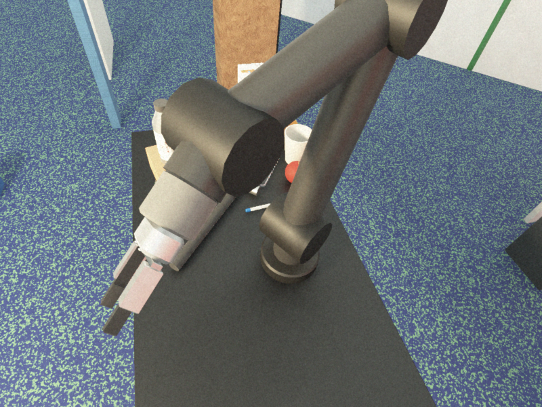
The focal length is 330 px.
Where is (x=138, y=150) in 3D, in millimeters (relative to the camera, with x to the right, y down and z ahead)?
(-388, -156, 961)

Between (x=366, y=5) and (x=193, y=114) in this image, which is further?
(x=366, y=5)

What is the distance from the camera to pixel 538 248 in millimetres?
1701

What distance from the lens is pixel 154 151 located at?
777 millimetres

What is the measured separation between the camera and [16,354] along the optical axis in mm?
1360

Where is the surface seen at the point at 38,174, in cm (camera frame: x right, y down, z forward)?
(-142.4, -17.7, 201.5)

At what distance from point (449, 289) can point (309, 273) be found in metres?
1.341

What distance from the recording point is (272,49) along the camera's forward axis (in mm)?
2094

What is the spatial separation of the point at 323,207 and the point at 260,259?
0.723 feet

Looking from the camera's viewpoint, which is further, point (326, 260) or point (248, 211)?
point (248, 211)

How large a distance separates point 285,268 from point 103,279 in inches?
49.61

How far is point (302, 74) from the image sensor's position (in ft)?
1.235

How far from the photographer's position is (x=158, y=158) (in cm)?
76.3

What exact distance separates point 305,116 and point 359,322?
7.124ft

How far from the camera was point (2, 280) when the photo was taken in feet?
5.123

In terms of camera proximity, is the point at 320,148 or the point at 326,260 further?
the point at 326,260

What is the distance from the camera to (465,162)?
2.395m

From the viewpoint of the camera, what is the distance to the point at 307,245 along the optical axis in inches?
24.01

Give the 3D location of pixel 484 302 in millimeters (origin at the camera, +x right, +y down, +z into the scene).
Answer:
(1088, 505, 1670)

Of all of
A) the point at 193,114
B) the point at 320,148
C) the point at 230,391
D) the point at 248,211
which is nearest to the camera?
the point at 193,114

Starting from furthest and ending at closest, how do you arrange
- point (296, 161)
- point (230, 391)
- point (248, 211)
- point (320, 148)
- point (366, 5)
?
point (296, 161) → point (248, 211) → point (230, 391) → point (320, 148) → point (366, 5)

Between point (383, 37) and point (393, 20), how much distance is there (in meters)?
0.021

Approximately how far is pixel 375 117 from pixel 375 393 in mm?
2446
